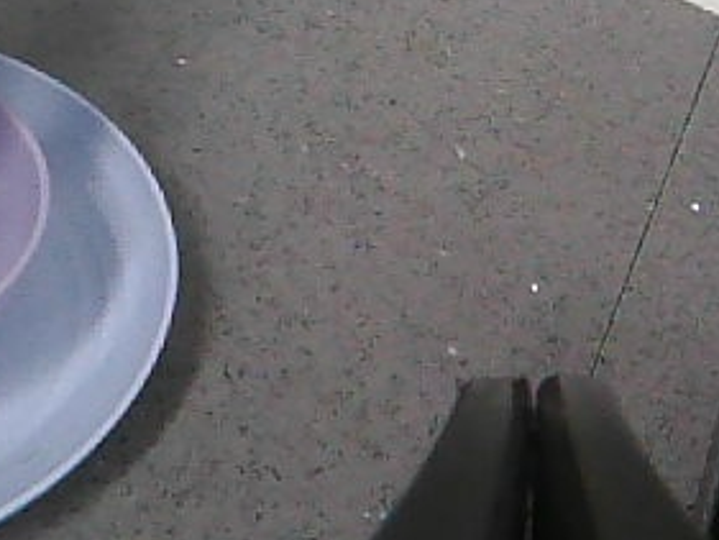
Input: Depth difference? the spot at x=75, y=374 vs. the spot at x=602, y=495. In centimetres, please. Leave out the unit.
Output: 35
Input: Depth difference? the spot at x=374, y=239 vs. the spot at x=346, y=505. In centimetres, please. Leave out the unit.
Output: 8
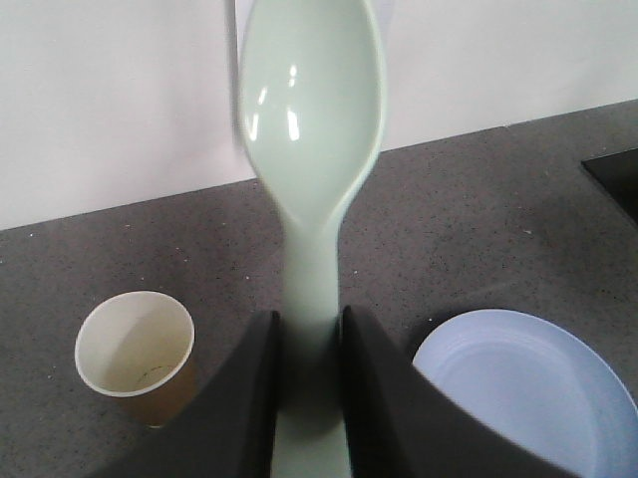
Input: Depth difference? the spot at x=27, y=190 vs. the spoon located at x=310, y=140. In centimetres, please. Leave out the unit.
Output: 46
